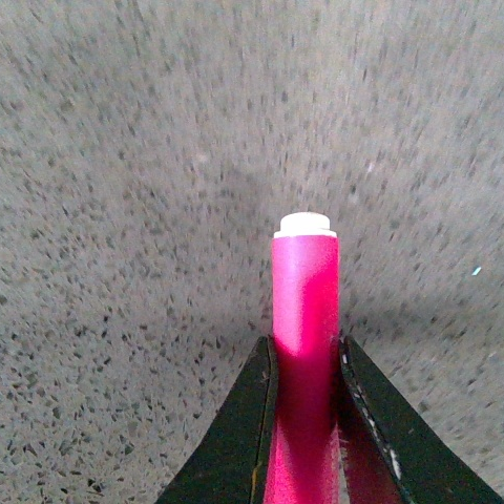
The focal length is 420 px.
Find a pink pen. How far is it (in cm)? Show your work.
Location: (303, 456)
Endpoints: (277, 357), (337, 359)
Span in pixels = √((337 − 277)² + (359 − 357)²) = 60 px
Actual span ≈ 1.3 cm
Depth = focal length × actual span / span in pixels = 420 × 1.3 / 60 = 9.1 cm
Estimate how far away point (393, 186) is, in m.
0.15
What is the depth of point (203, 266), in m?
0.14
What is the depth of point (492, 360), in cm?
13.3
